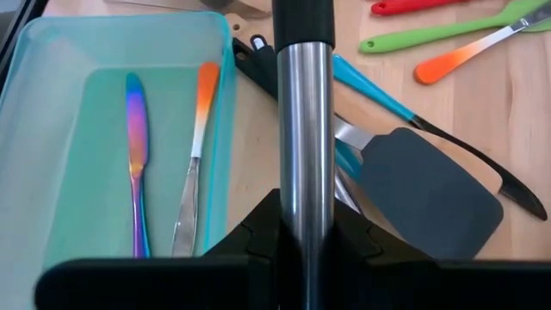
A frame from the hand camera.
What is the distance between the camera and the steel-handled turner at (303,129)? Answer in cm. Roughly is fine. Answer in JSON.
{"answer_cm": 7}
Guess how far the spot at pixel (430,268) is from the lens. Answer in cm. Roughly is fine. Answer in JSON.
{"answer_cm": 4}
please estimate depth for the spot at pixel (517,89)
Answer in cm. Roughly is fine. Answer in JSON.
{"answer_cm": 26}
